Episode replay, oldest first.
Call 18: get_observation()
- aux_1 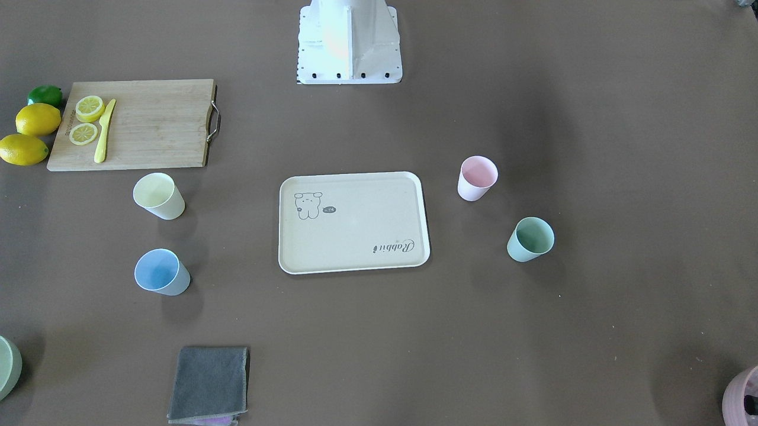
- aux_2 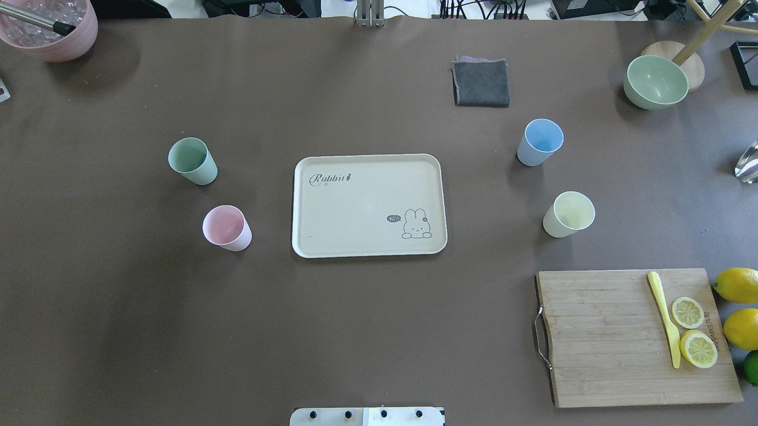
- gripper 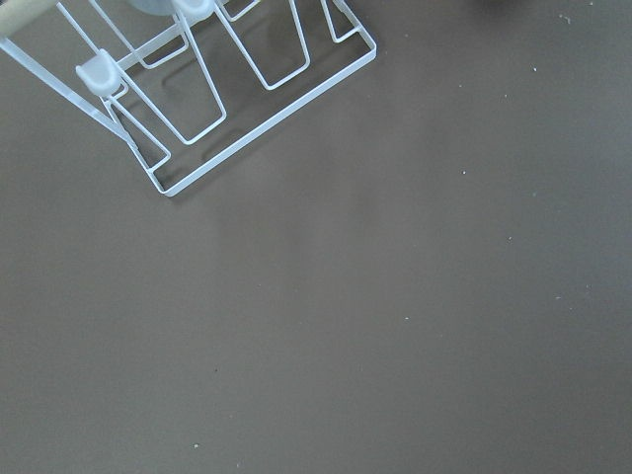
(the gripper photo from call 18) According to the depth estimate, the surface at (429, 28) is 41.3 centimetres from the camera.
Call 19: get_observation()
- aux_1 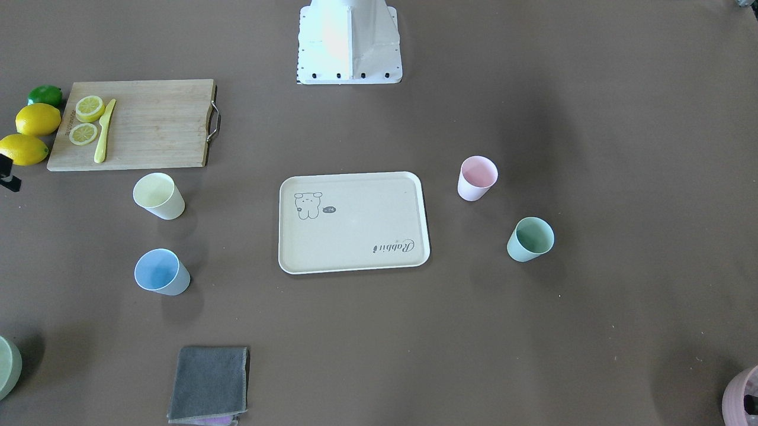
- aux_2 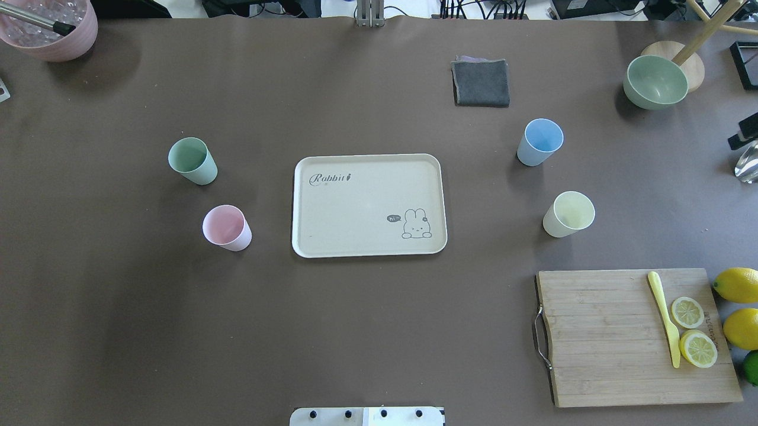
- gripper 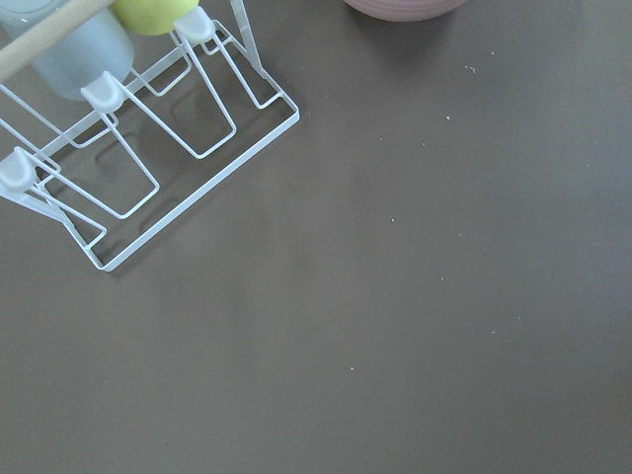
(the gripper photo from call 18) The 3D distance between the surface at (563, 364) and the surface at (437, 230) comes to 14.5 centimetres.
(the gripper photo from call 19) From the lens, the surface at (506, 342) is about 38.4 centimetres away.
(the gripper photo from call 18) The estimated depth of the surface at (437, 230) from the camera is 38.8 centimetres.
